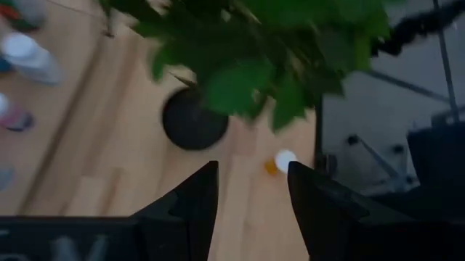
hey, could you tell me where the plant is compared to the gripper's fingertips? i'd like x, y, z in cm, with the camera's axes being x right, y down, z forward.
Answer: (1.5, -6.7, 2.6)
